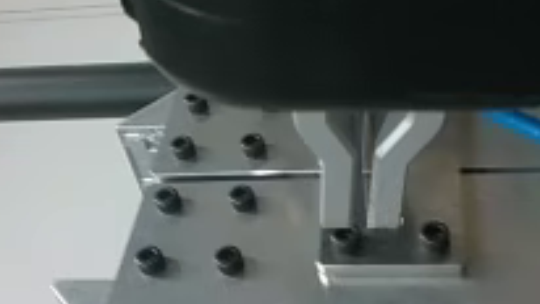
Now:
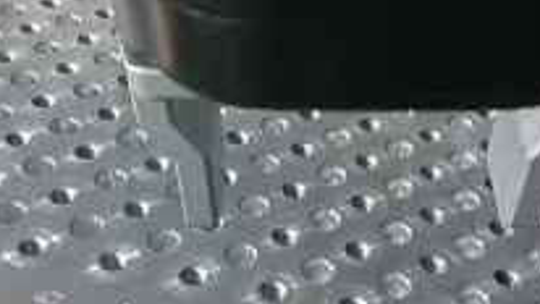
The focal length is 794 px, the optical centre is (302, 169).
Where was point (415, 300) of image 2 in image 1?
out of view
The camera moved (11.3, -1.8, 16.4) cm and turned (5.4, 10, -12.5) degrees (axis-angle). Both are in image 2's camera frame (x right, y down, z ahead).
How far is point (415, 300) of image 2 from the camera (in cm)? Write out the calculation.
Same point in image 1: out of view, so can't triangulate
Estimated depth ≈ 20.0 cm
